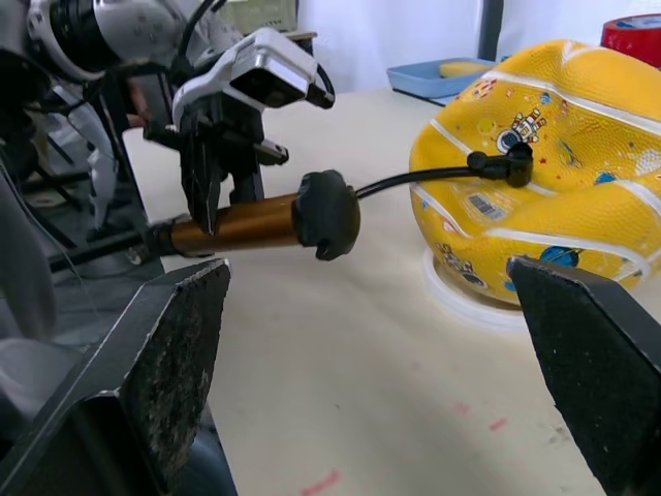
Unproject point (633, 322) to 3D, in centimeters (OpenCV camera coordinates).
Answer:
(4.9, 1.3, 6.5)

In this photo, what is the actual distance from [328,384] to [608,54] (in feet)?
0.804

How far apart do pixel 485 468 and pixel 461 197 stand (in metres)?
0.157

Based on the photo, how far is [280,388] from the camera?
23.8 centimetres

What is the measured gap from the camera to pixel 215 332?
0.091 metres

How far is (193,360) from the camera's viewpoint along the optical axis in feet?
0.255

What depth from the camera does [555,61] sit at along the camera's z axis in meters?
0.243

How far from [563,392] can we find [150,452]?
0.076 metres

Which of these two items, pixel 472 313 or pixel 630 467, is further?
pixel 472 313

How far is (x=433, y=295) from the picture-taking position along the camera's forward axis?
0.300 m

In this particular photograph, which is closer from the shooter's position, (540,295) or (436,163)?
(540,295)

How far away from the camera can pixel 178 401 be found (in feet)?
0.232

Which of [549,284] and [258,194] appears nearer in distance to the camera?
[549,284]

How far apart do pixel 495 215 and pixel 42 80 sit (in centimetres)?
36.8

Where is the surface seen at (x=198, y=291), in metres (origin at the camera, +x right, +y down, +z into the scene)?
(-0.026, 0.010, 0.082)

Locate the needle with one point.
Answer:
(513,166)

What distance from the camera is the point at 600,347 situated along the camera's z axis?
6.9cm

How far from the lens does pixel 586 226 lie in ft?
0.647
